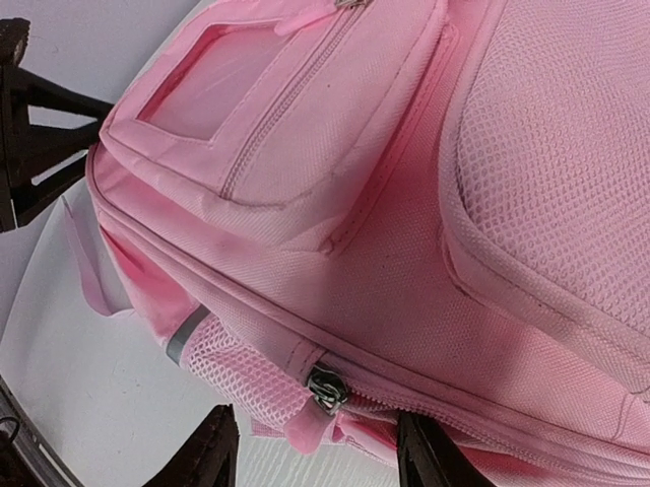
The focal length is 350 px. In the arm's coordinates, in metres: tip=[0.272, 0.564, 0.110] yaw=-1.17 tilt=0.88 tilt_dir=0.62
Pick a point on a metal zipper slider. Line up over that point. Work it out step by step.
Metal zipper slider: pixel (327, 388)
Spot straight below the gripper: (365, 399)
Error right in the picture ≈ 0.007 m, after correcting for the viewing angle (in raw pixels, the point is left of the landing spot)
Error up in the picture ≈ 0.011 m
Picture right, in the arm's axes = (cos(yaw), sin(yaw)) = (cos(-1.17), sin(-1.17)) = (0.390, -0.921)
Picture up, in the arm's axes = (-sin(yaw), cos(yaw)) = (0.921, 0.390)
Move = error right × picture right + error up × picture up = 0.007 × (0.390, -0.921) + 0.011 × (0.921, 0.390) = (0.013, -0.002) m
Target = tip + move = (0.272, 0.564) + (0.013, -0.002) = (0.285, 0.562) m
Distance to move = √(0.013² + (-0.002)²) = 0.013 m
Lined up before the move (within 0.02 m)? 0.013 < 0.02, so yes
